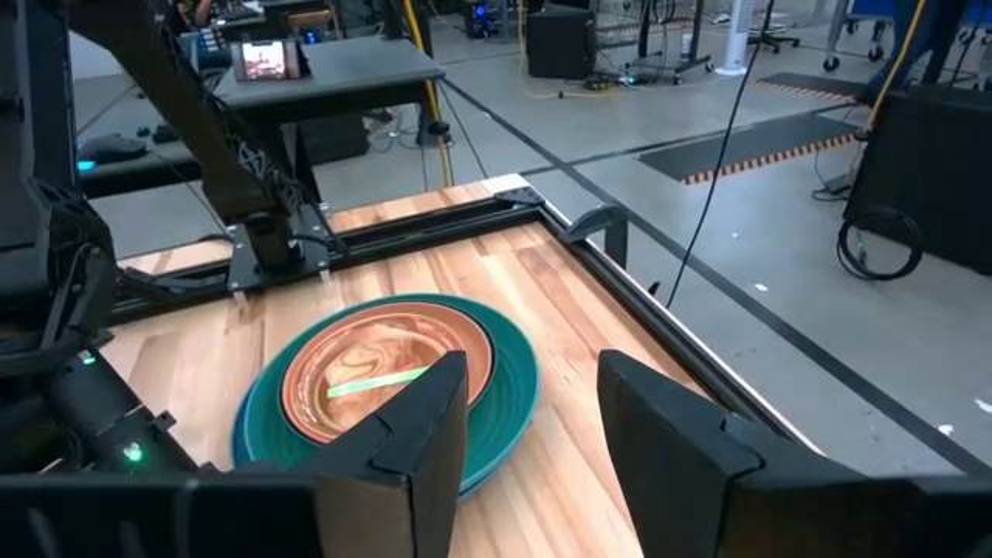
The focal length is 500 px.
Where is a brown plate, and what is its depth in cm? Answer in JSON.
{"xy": [391, 340], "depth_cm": 49.7}
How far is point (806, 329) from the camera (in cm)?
164.0
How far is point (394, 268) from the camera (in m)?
0.652
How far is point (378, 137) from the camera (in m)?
3.449
